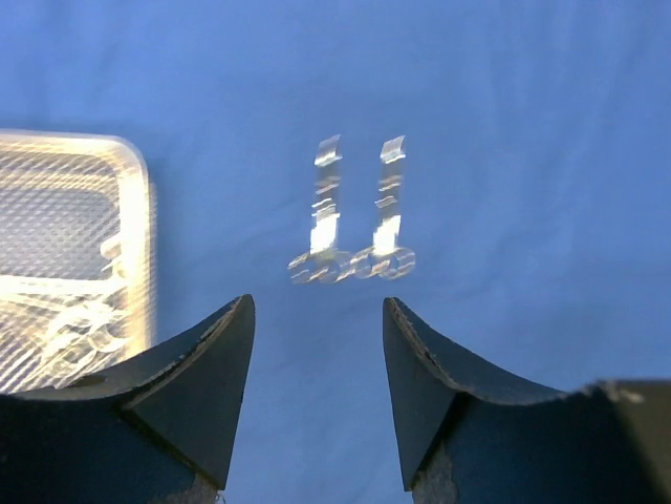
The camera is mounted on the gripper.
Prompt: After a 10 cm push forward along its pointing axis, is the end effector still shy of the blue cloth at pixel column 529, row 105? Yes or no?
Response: Yes.

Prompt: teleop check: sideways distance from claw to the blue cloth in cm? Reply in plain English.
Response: The side offset from the fingertips to the blue cloth works out to 20.8 cm right.

